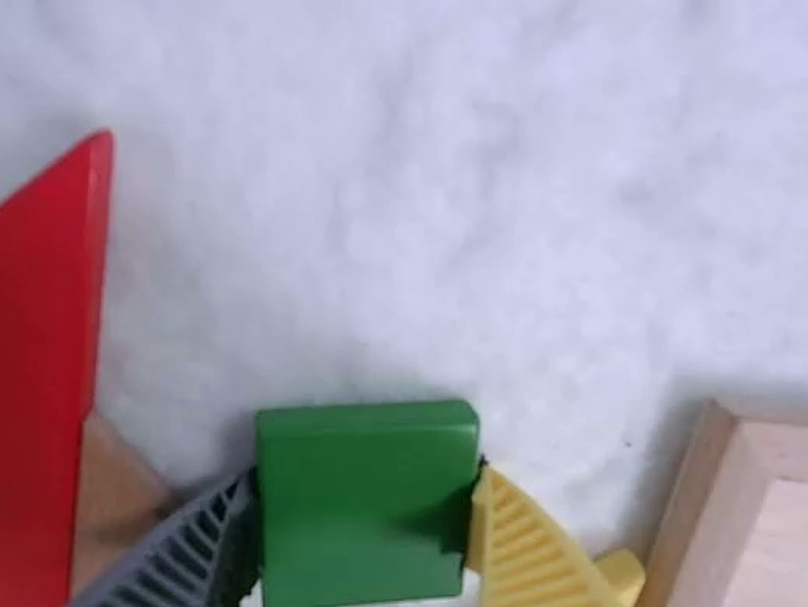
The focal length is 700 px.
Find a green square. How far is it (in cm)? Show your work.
Location: (362, 483)
Endpoints: (262, 510), (469, 499)
Span in pixels = sqrt((469 - 262)**2 + (510 - 499)**2) = 207 px
Actual span ~ 3.2 cm
Depth = focal length * actual span / span in pixels = 700 * 3.2 / 207 = 10.8 cm
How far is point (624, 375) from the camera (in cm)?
11.3
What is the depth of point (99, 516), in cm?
11.0
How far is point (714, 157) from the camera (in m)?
0.101
